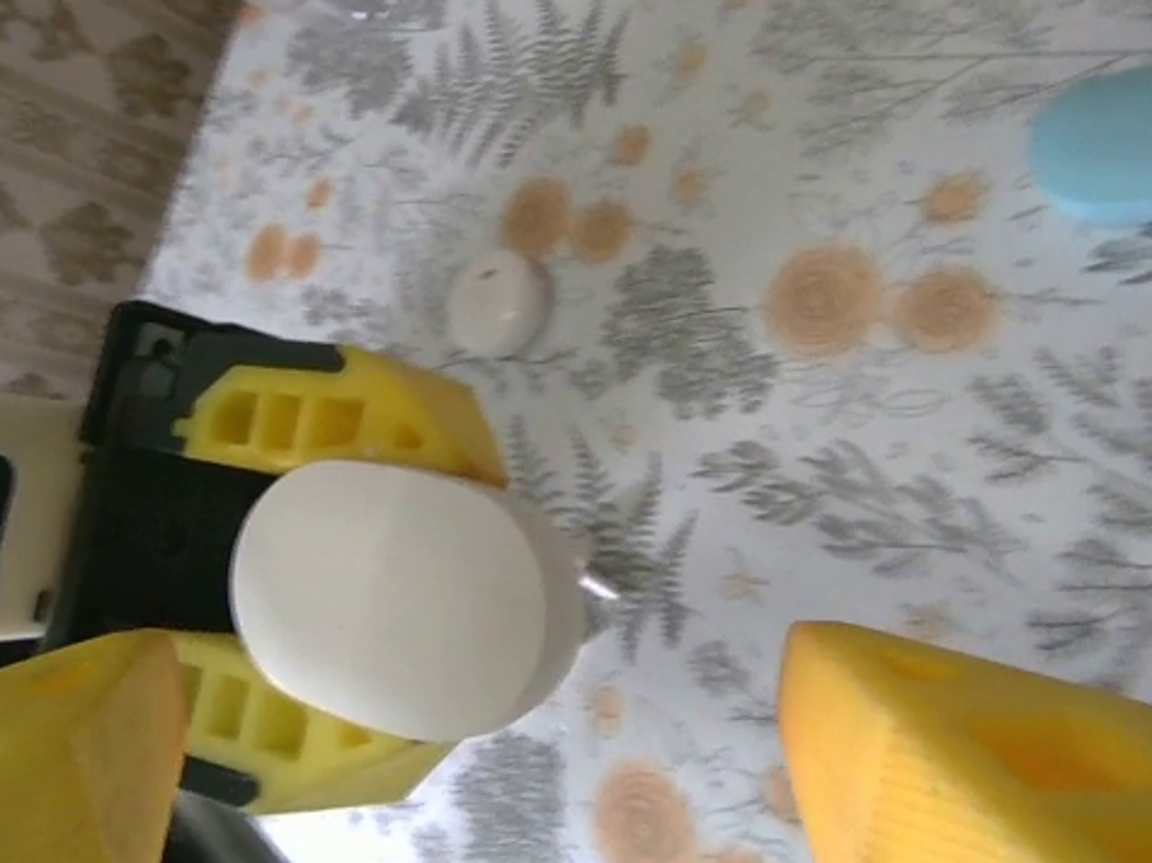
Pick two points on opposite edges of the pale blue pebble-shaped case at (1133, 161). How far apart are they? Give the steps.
Real size ≈ 4.3 cm
Edges: (1133, 69), (1133, 224)
Apparent size = 224 - 69 = 155 px
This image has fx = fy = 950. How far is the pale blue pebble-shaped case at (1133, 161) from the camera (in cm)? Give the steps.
Depth = focal length × real size / apparent size = 950 × 4.3 / 155 = 26.4 cm
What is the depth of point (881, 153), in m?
0.33
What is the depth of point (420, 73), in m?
0.53
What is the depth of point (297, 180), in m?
0.59
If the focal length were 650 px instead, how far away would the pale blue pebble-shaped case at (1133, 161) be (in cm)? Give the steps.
Depth = focal length × real size / apparent size = 650 × 4.3 / 155 = 18.0 cm
